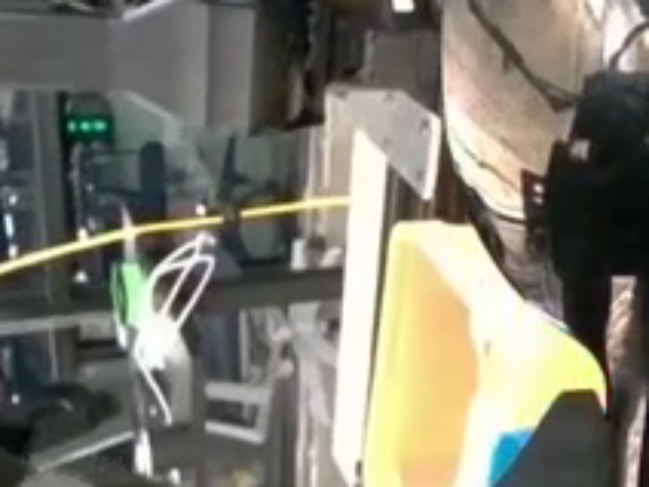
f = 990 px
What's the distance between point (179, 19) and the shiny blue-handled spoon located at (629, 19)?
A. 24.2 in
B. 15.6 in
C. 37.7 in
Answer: B
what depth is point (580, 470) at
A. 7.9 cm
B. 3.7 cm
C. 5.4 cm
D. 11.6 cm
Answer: A
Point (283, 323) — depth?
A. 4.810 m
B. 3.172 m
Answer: B
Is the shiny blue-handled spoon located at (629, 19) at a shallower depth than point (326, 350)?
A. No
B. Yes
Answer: B
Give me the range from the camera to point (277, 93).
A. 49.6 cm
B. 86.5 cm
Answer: A
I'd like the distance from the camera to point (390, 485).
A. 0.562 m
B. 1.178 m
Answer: A
